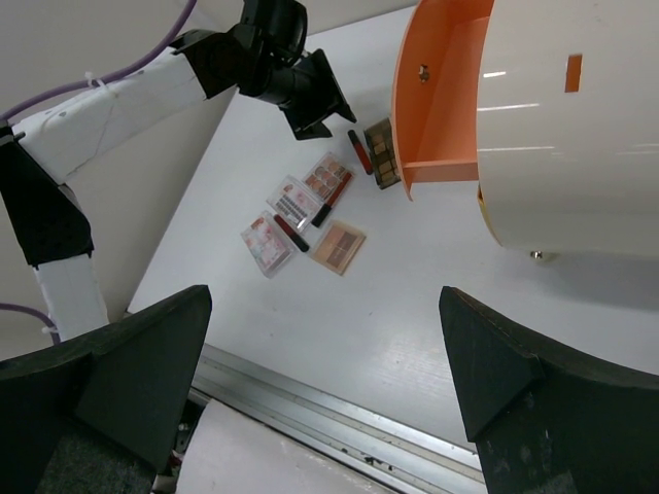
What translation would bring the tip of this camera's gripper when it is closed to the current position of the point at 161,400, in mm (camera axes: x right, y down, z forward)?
(-43, 24, -38)

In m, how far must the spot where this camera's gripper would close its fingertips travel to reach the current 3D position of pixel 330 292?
0.421

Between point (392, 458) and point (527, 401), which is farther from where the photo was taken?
point (392, 458)

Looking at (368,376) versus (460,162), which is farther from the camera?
(368,376)

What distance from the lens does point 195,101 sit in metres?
0.434

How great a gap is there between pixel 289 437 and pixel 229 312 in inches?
9.11

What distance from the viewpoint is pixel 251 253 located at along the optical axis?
67.9cm

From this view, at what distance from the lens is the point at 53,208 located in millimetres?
383

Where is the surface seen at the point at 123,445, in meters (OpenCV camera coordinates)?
(-0.050, 0.046, 0.092)

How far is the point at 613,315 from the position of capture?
379 mm

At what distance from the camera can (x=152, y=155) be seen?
0.899 metres

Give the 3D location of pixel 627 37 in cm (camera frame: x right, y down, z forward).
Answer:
(16.1, -11.5, 22.2)

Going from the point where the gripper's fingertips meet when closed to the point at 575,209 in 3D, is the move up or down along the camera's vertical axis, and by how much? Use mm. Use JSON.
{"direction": "up", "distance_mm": 42}

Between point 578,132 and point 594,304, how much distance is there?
224mm

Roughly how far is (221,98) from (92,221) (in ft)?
1.464

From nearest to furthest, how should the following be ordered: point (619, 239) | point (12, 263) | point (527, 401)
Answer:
1. point (527, 401)
2. point (619, 239)
3. point (12, 263)

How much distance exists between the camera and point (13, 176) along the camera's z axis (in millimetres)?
356

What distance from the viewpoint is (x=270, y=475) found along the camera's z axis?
48.5 centimetres

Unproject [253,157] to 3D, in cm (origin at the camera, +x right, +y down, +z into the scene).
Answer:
(-17.1, -17.4, 81.5)

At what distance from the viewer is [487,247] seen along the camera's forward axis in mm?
475

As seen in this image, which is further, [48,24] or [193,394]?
[48,24]

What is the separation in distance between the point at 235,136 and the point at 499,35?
719 millimetres

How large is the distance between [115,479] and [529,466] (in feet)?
0.292

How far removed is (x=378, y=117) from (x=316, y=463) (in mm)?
516

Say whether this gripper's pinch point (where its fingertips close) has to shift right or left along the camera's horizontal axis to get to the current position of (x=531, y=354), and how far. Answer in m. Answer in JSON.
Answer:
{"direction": "right", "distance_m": 0.046}

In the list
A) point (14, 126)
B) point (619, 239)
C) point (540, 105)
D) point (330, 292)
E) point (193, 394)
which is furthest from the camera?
point (193, 394)

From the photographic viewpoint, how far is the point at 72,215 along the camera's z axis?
1.301 feet
